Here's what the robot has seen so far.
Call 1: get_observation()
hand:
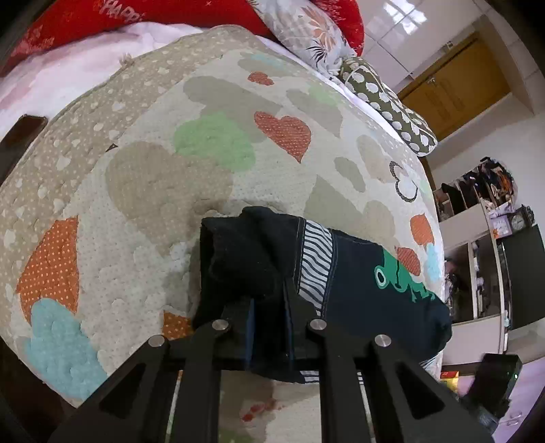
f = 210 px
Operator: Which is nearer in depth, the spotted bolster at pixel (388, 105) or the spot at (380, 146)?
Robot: spot at (380, 146)
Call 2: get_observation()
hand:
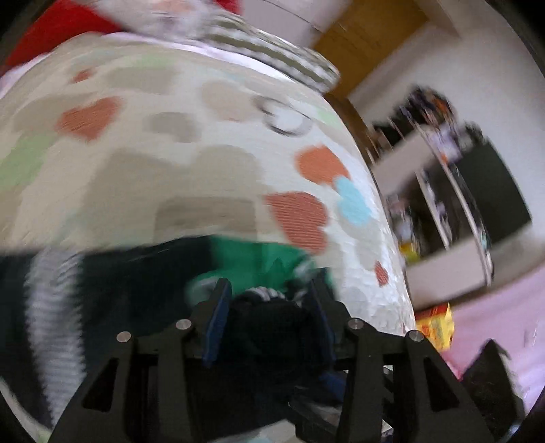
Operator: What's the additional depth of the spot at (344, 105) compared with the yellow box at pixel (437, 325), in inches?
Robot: 64.4
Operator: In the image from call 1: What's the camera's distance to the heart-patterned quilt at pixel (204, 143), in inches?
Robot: 8.1
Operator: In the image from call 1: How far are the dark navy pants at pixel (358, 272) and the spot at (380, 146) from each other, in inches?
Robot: 13.8
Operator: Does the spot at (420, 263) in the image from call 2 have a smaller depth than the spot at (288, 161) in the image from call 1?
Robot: No.
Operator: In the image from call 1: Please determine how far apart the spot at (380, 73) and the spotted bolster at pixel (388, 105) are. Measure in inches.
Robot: 59.0
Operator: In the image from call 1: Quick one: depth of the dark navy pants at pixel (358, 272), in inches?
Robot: 8.3
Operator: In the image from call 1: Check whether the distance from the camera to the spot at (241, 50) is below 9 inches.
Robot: No.
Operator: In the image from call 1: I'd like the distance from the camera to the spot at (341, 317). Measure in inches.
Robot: 7.2
